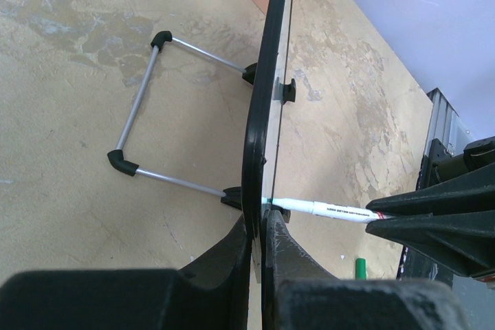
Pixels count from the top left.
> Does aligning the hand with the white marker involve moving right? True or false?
True
